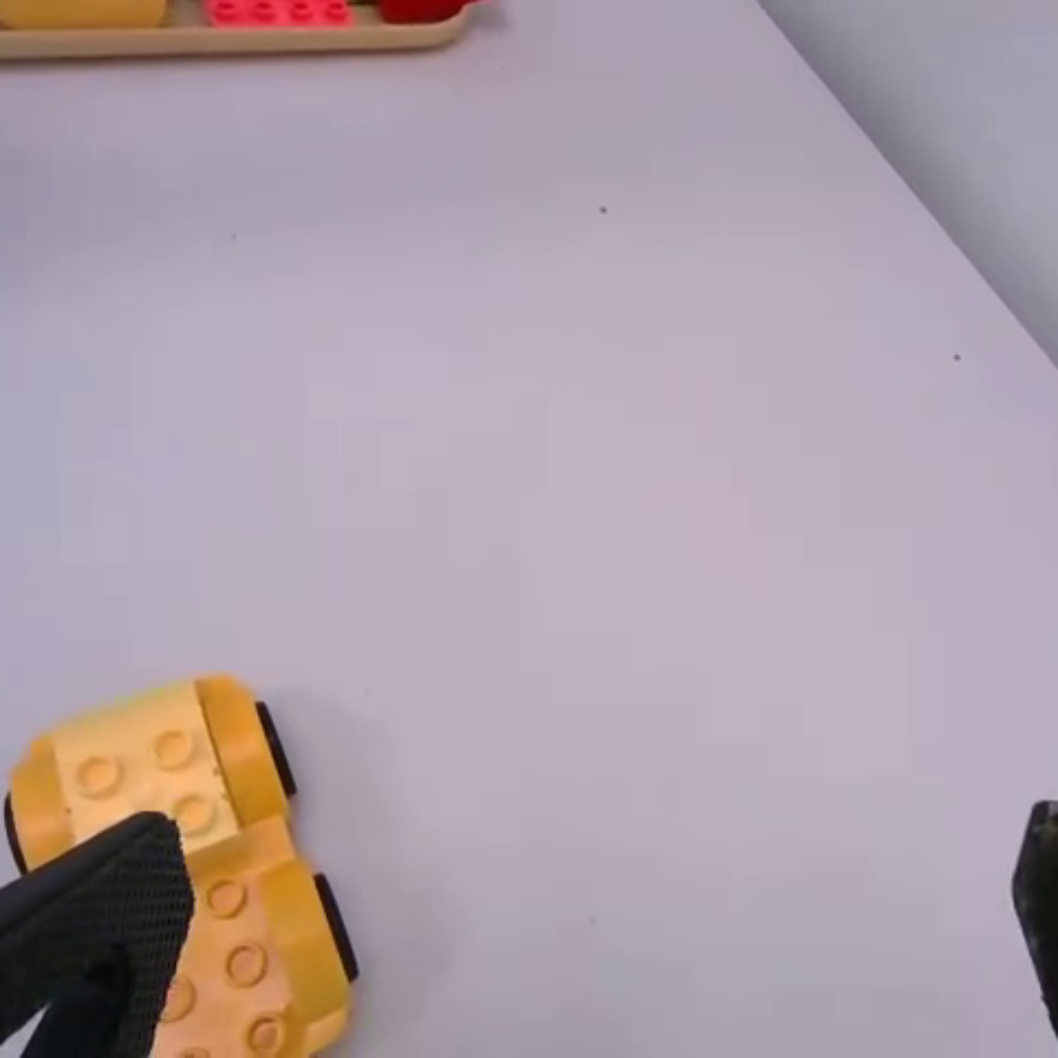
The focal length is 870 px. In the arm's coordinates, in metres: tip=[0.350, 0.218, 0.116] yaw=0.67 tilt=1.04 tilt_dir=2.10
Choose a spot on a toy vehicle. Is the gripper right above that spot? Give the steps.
Toy vehicle: at (186, 750)
Spot straight below the gripper: (464, 990)
Offset right in the image ≈ -0.071 m
Offset up in the image ≈ 0.044 m
Image right, in the arm's axes = (cos(yaw), sin(yaw)) = (cos(0.67), sin(0.67)) = (0.784, 0.621)
Image up, in the arm's axes = (-sin(yaw), cos(yaw)) = (-0.621, 0.784)
Move = offset right × image right + offset up × image up = -0.071 × (0.784, 0.621) + 0.044 × (-0.621, 0.784) = (-0.083, -0.010) m
Target = tip + move = (0.350, 0.218) + (-0.083, -0.010) = (0.267, 0.208) m
Distance to move = √((-0.083)² + (-0.010)²) = 0.084 m
Lined up (within 0.02 m)? 0.084 ≥ 0.02, so no
